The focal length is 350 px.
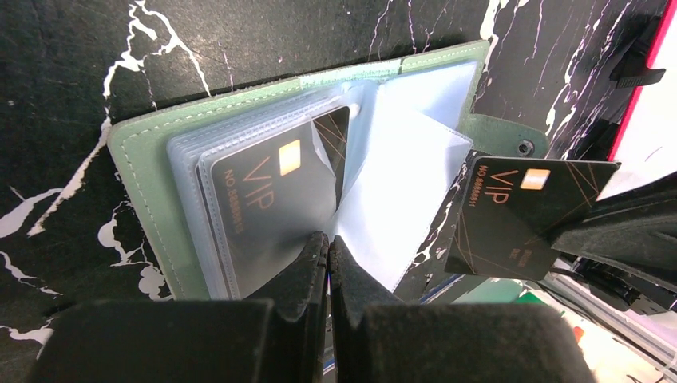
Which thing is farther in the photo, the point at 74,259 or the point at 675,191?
the point at 675,191

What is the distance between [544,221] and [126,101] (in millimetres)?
171

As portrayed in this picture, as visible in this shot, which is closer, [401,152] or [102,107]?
[102,107]

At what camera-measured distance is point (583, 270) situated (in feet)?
1.29

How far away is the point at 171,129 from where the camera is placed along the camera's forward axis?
0.09m

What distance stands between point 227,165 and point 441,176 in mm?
91

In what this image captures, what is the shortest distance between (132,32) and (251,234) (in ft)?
0.21

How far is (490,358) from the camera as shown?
0.03 m

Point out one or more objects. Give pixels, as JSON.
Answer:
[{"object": "clear pocket leaf", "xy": [391, 199]}]

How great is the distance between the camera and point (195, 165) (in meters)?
0.09

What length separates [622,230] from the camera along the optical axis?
0.482 ft

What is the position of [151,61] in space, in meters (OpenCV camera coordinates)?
(-0.045, -0.033, 0.085)

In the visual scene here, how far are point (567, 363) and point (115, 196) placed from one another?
4.20 inches

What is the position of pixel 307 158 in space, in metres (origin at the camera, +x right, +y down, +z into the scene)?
(-0.008, -0.012, 0.117)

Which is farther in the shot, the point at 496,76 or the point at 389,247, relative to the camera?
the point at 496,76

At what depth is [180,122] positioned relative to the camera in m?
0.09

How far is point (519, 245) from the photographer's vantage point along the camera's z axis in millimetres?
171

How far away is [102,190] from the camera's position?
94mm
